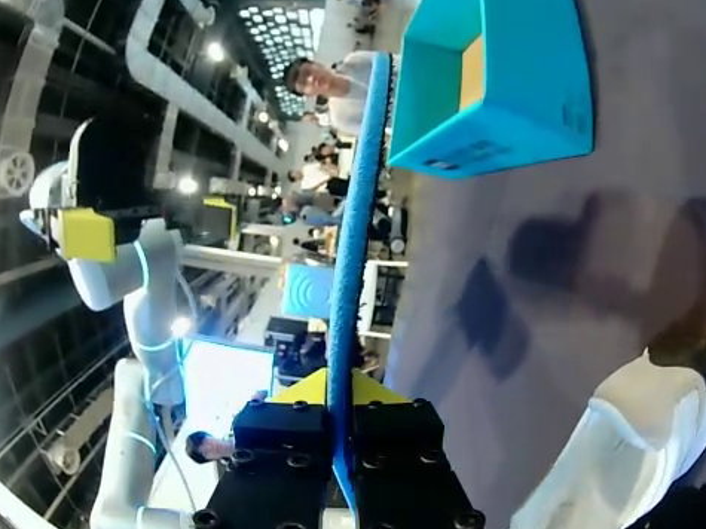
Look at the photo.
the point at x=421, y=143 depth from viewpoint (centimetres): 36.8
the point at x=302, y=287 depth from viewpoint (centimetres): 321.9
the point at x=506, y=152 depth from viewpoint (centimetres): 32.2
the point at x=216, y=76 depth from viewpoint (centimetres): 574.9
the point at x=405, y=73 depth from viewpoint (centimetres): 52.6
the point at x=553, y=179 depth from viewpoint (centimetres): 29.6
